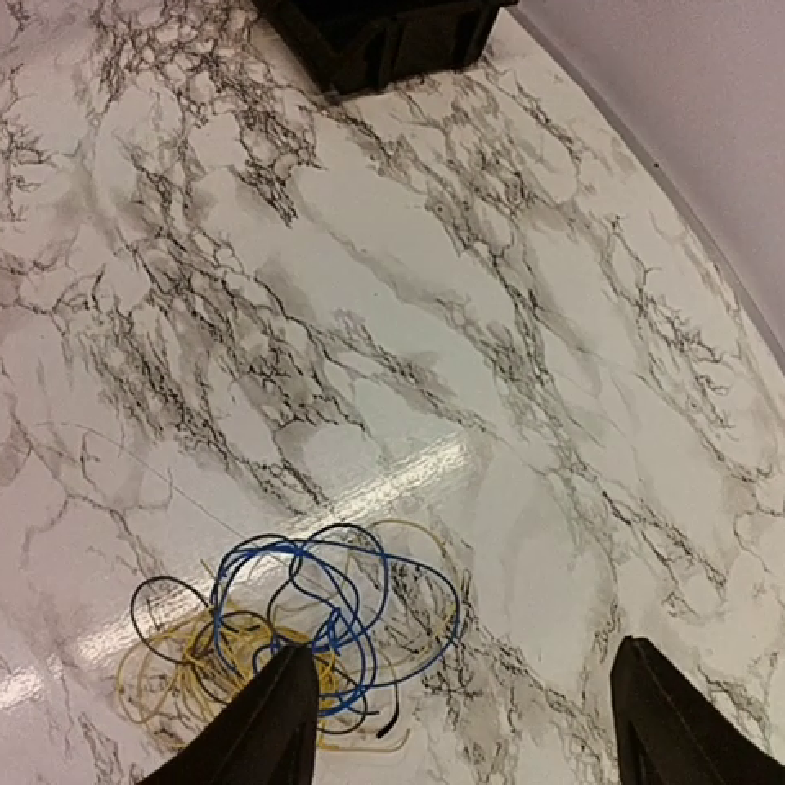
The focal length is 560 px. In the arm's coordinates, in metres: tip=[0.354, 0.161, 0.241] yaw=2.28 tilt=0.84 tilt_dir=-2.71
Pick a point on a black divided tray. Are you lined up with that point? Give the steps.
Black divided tray: at (357, 44)
Where the gripper would land if lowered vertically: (349, 610)
Offset right in the image ≈ -0.029 m
Offset up in the image ≈ 0.373 m
Image right, in the arm's axes = (cos(yaw), sin(yaw)) = (cos(2.28), sin(2.28)) = (-0.651, 0.759)
Image up, in the arm's axes = (-sin(yaw), cos(yaw)) = (-0.759, -0.651)
Move = offset right · image right + offset up · image up = -0.029 · (-0.651, 0.759) + 0.373 · (-0.759, -0.651) = (-0.264, -0.265) m
Goal = tip + move = (0.354, 0.161) + (-0.264, -0.265) = (0.090, -0.104) m
Distance to move = √((-0.264)² + (-0.265)²) = 0.374 m
Lined up (within 0.02 m)? 0.374 ≥ 0.02, so no
